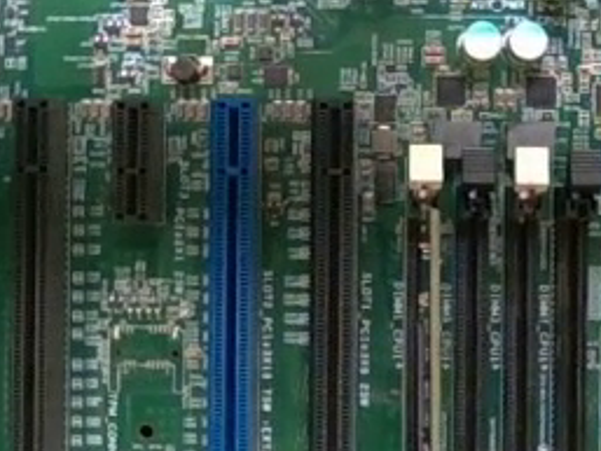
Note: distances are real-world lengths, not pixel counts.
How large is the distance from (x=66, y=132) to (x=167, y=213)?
27 millimetres

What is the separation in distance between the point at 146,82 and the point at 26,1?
3.1 centimetres

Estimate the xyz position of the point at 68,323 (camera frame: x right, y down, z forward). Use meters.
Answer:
(-0.049, 0.021, 0.201)

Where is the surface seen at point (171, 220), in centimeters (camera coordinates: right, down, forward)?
(-2.7, -0.1, 19.8)

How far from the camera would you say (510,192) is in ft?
0.62

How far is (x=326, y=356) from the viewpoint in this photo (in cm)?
19.1

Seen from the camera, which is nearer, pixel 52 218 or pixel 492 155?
pixel 492 155

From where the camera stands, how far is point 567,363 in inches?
7.42

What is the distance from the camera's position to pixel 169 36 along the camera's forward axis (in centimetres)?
19.7

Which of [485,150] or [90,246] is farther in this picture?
[90,246]

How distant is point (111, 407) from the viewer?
20.0 cm

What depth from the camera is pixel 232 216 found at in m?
0.19

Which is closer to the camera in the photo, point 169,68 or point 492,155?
point 492,155

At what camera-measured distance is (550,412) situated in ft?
0.62

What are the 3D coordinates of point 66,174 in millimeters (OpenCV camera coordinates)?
(-49, -11, 199)

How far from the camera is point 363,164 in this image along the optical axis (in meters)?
0.19

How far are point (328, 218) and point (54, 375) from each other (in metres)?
0.07

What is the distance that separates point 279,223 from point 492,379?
55mm

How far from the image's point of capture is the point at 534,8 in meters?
0.19

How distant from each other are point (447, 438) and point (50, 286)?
0.09 m

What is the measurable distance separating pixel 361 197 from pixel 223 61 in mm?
41
